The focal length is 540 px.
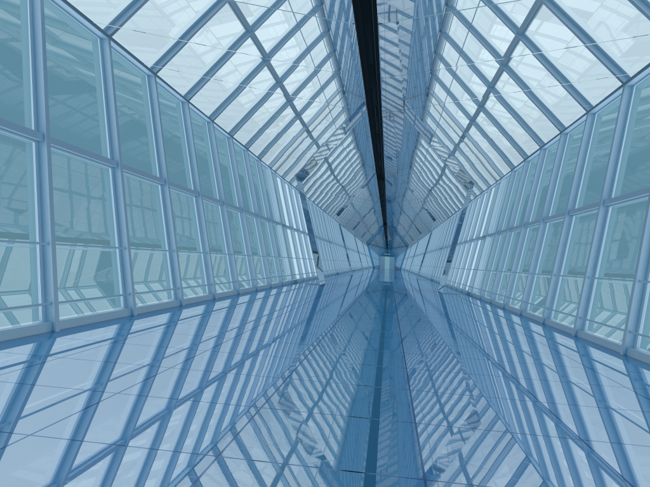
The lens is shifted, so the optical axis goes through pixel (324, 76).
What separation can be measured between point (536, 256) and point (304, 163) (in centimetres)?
813

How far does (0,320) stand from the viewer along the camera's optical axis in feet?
113

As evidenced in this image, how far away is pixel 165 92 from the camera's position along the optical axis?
37.4 m

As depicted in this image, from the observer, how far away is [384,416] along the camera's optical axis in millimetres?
3530

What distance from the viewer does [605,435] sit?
3437 millimetres

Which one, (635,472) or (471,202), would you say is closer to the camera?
(635,472)

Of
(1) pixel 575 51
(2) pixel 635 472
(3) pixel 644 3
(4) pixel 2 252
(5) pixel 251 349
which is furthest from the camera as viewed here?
(4) pixel 2 252

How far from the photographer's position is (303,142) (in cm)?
1477

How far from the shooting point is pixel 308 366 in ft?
16.4

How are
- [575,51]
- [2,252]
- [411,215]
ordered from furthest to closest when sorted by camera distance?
[2,252] → [411,215] → [575,51]

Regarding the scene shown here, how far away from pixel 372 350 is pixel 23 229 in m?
36.9

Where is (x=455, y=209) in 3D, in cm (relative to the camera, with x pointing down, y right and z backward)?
(830, 811, -3342)

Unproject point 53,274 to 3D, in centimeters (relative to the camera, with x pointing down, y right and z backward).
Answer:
(232, -318, -628)

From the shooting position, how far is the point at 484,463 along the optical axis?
9.19 feet

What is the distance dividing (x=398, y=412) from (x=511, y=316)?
978 centimetres

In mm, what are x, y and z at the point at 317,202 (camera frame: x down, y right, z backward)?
(8120, -509, -34491)

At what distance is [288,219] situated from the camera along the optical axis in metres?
22.4

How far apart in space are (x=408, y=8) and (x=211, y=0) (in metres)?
2.47

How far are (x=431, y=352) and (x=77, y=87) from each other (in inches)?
1544

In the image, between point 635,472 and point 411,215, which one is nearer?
point 635,472

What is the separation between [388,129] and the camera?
11.2 metres

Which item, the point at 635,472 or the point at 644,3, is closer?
the point at 635,472

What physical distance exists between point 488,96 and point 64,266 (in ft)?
105
